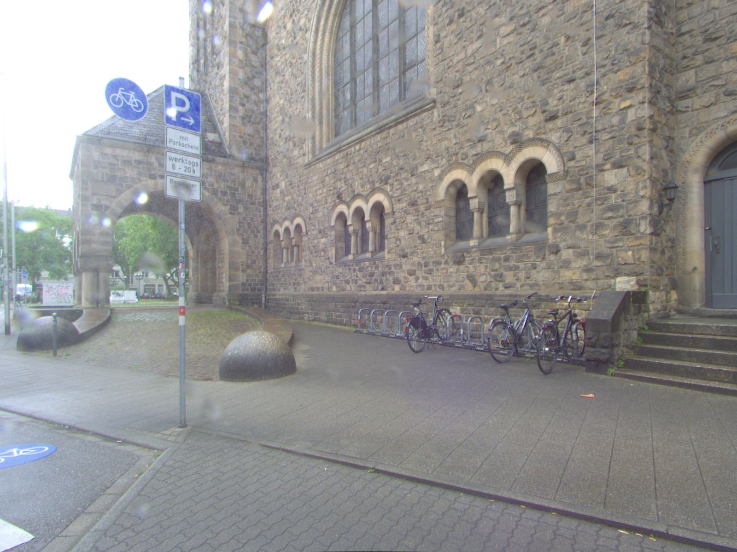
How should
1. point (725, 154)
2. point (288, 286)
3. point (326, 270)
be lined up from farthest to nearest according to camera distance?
point (288, 286) > point (326, 270) > point (725, 154)

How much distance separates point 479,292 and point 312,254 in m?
8.23

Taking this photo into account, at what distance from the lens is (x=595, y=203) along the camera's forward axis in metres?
8.14

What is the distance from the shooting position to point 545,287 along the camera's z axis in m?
8.93

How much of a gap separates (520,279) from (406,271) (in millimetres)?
3691

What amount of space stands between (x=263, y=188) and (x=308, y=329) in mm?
8874

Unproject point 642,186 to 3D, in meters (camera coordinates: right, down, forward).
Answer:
(4.51, -1.41, 7.47)

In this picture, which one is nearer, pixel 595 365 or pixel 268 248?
pixel 595 365

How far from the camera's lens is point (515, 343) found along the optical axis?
8.20m

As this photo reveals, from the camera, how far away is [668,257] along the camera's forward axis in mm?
7742

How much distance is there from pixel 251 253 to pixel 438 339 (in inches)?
480

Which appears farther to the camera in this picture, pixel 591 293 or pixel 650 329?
pixel 591 293

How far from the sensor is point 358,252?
1495 cm

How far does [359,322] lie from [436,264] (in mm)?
2877

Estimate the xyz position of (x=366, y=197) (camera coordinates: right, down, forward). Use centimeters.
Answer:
(-7, -232, 1401)

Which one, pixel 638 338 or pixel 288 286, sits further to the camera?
pixel 288 286

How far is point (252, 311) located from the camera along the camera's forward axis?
1692 cm

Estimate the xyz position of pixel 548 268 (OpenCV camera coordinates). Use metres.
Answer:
(3.52, -0.14, 8.86)

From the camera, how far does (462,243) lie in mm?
11243

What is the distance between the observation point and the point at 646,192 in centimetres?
743

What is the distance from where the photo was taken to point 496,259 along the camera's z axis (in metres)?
9.87

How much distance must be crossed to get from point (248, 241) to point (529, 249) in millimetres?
13840

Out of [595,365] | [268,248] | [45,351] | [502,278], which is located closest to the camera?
[595,365]
